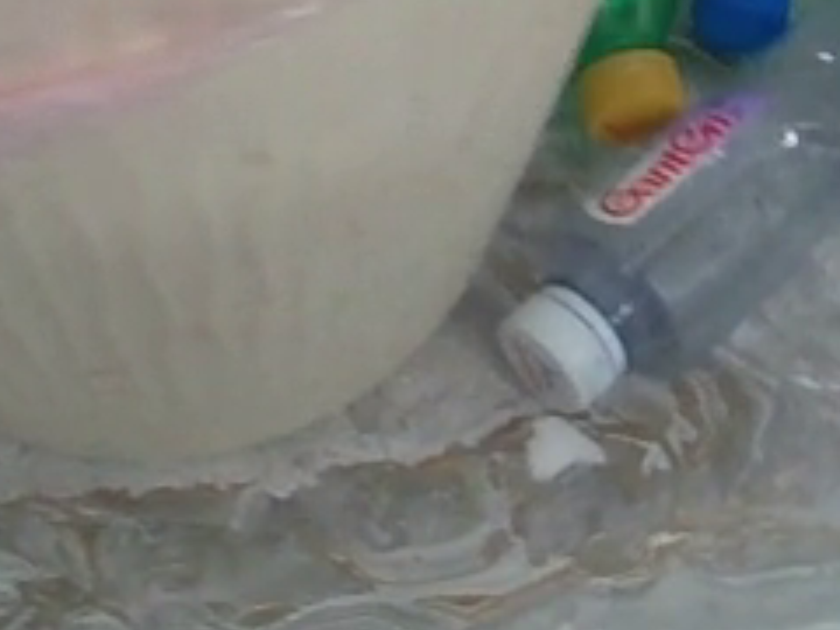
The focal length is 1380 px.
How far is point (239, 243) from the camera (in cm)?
25.3
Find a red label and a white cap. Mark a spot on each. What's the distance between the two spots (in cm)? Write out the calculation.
Red label: pixel (712, 127), depth ≈ 38.5 cm
White cap: pixel (565, 355), depth ≈ 36.1 cm
Offset in the image plane ≈ 7.5 cm
Depth offset = 38.5 − 36.1 = 2.4 cm
Distance = √(offset in the image plane² + depth offset²) = √(7.5² + 2.4²) = 7.9 cm
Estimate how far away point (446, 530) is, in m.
0.378
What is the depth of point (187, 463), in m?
0.385
